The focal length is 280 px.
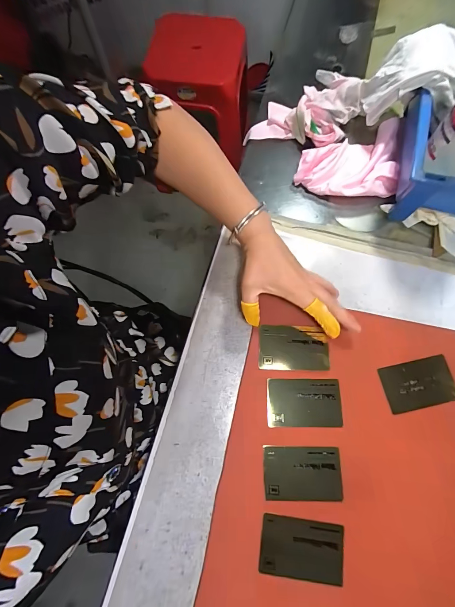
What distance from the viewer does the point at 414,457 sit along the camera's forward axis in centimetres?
31.6

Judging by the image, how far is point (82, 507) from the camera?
0.198 meters

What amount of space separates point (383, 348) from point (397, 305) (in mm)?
66

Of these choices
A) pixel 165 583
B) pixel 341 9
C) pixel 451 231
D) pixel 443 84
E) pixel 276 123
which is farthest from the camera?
pixel 341 9

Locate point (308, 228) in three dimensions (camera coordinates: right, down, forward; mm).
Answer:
(115, -106, 400)

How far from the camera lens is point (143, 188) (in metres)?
1.334

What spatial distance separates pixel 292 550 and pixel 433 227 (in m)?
0.441

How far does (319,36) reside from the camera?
1.222m

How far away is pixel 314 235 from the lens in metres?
0.397

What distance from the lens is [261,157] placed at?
44.7cm

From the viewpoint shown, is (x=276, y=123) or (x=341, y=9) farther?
(x=341, y=9)

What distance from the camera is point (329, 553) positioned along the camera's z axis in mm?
288

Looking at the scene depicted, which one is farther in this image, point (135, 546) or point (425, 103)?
point (425, 103)

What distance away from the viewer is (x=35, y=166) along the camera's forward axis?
0.176 m

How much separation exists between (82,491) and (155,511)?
142 mm

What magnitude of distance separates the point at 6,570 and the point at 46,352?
0.407 ft

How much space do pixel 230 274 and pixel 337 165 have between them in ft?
0.762

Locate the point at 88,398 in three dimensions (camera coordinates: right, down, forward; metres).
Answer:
(-0.093, 0.063, 0.187)

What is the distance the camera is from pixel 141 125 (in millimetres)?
277

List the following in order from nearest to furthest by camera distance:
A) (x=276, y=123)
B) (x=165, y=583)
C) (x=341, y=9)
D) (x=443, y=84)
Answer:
(x=165, y=583), (x=443, y=84), (x=276, y=123), (x=341, y=9)

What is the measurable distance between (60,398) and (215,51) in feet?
4.492

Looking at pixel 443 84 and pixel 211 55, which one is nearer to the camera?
pixel 443 84

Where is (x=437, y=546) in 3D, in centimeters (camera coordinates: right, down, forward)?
(21.7, 25.1, 29.1)
